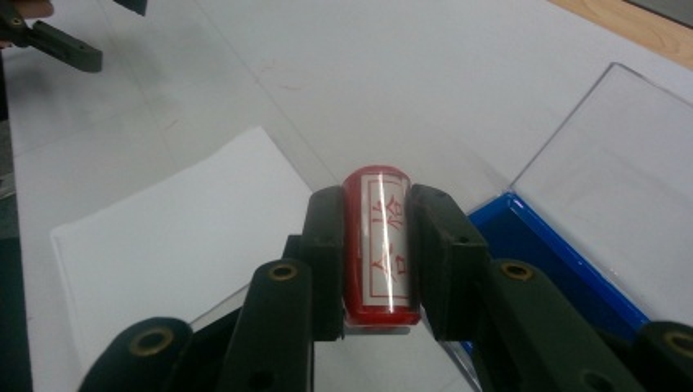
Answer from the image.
**Question:** Calculate the distance from the paper sheet seen at (178, 237) to the red stamp seen at (380, 245). No need to be exact. Don't use digits.
**Answer:** eighteen centimetres

**Question:** How far does the spot at pixel (549, 263) sit from the spot at pixel (478, 219)? No need to be exact. Don't use digits.
**Answer:** four centimetres

**Question:** How far away from the viewer does the paper sheet seen at (178, 237) sit? No need to be exact. Don't use digits.
**Answer:** twenty-two centimetres

**Question:** Which is the far one, the spot at pixel (108, 61) or the red stamp seen at (380, 245)?
**Answer:** the spot at pixel (108, 61)

**Question:** Estimate how far from the lens the spot at pixel (478, 219) is. No need to be exact. Don't use digits.
**Answer:** twenty centimetres

**Question:** Find which of the spot at pixel (499, 373) and the spot at pixel (110, 265) lies farther from the camera.
**Answer:** the spot at pixel (110, 265)

**Question:** Next, the distance between the spot at pixel (110, 265) and the spot at pixel (182, 193). No need to be exact. Don't use digits.
**Answer:** six centimetres

